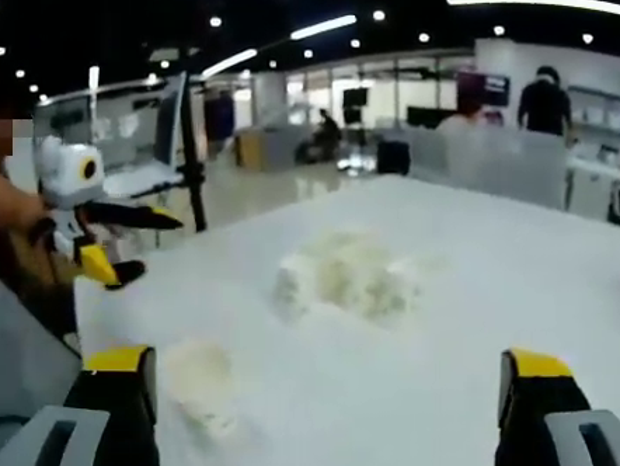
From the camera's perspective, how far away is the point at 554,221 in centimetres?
67.4

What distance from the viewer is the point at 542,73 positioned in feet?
5.53

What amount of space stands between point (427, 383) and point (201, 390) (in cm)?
22.8

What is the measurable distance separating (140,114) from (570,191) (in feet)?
22.85

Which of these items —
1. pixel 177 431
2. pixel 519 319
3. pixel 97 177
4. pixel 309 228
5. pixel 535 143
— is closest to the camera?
pixel 177 431

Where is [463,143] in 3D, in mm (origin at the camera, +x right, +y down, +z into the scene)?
(598, -346, 1014)

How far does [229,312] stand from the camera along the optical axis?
421 millimetres

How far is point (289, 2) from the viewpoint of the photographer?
10.723 feet

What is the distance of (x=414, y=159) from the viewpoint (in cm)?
223.7

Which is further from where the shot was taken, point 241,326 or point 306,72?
point 306,72

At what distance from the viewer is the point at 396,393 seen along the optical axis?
270mm

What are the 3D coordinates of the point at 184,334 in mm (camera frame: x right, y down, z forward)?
(-175, 142, 371)

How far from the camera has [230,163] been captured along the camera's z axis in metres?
6.01

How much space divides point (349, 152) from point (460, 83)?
11.501 feet

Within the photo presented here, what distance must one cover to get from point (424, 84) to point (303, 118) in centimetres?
251.2

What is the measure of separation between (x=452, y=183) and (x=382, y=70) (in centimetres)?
517.4

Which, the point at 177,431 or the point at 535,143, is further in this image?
the point at 535,143

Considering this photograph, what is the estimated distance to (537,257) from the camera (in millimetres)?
494

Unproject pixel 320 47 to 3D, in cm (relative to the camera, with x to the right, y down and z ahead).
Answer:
(17.7, -382.6, 527.1)

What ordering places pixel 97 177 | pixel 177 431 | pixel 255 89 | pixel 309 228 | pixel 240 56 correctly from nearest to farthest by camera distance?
pixel 177 431
pixel 97 177
pixel 309 228
pixel 240 56
pixel 255 89

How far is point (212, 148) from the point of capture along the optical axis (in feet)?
19.72

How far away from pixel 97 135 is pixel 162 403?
6468 mm

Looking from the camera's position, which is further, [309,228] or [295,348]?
[309,228]
